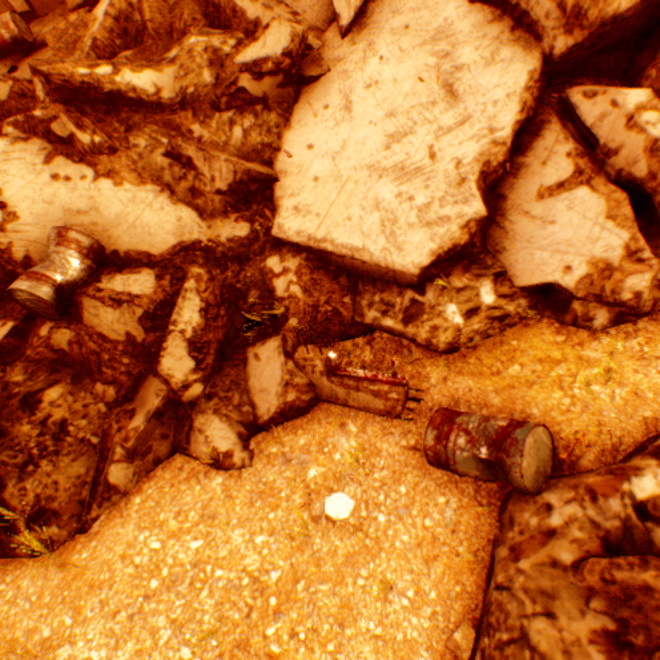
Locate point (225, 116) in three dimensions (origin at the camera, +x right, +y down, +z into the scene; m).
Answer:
(-1.28, -2.67, 5.32)

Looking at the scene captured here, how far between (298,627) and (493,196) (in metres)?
4.34

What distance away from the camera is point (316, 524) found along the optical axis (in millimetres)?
3870

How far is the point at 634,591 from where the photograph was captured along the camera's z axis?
2365mm

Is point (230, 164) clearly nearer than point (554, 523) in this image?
No

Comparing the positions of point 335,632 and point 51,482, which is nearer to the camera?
point 335,632

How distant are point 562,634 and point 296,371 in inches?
113

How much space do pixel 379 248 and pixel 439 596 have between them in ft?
10.1

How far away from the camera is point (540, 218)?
4.07 meters

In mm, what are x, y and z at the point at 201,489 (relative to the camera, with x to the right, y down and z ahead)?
(-1211, 1514, 4228)

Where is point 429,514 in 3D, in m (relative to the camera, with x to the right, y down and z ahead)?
(0.88, 1.61, 3.74)

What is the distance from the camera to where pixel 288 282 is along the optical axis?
481cm

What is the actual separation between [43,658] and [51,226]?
410 cm

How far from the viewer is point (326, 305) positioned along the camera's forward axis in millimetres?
4754

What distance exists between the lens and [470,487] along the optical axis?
3.77 meters

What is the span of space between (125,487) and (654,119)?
6043 mm

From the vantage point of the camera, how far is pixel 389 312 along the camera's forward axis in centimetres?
439

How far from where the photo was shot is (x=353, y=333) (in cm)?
475

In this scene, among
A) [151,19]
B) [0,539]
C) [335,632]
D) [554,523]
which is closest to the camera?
[554,523]

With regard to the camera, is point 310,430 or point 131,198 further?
point 131,198

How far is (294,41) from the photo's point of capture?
15.4 ft

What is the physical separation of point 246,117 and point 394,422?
407cm

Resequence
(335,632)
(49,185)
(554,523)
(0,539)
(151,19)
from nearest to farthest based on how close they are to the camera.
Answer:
(554,523) → (335,632) → (0,539) → (49,185) → (151,19)
